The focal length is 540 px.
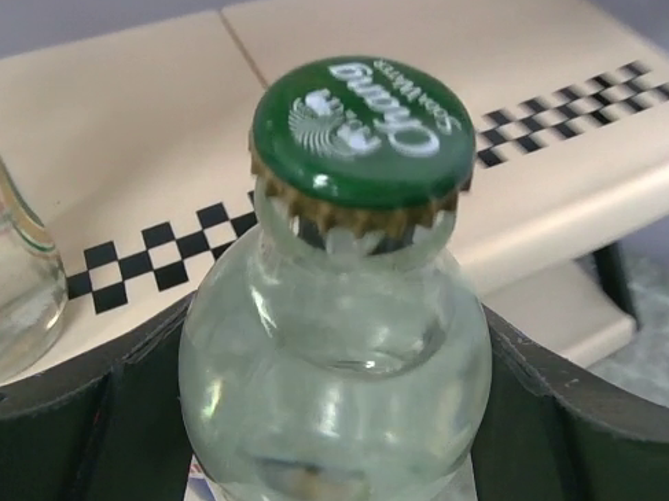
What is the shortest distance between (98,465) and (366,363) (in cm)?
4.4

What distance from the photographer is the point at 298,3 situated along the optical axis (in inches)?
13.68

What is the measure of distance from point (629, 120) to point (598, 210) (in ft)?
0.24

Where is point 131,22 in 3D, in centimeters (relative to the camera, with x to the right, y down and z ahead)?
(-17.5, -19.7, 46.8)

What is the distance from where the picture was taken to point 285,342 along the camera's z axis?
9.4cm

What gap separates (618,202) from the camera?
23.9 cm

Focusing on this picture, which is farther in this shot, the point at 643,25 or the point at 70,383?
the point at 643,25

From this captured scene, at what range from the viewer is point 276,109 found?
0.08 meters

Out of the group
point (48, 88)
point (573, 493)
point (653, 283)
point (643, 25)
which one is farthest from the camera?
point (653, 283)

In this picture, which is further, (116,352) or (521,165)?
(521,165)

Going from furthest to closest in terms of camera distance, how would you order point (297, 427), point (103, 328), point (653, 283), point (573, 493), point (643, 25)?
point (653, 283) → point (643, 25) → point (103, 328) → point (297, 427) → point (573, 493)

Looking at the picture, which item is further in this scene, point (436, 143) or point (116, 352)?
point (116, 352)

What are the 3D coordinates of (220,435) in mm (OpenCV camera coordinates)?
(-21, 34, 100)

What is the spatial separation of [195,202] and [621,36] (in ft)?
0.91

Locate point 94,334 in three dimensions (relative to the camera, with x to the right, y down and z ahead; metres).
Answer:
(-0.089, 0.031, 0.205)

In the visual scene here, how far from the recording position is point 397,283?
92mm

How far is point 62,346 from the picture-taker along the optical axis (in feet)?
0.66

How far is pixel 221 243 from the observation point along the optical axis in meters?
0.23

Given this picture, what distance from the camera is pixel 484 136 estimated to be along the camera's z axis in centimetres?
27.0

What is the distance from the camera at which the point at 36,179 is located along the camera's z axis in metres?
0.26

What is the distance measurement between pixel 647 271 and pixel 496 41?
29.6cm

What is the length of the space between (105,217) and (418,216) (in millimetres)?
201

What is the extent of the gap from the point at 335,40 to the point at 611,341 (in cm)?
31.5
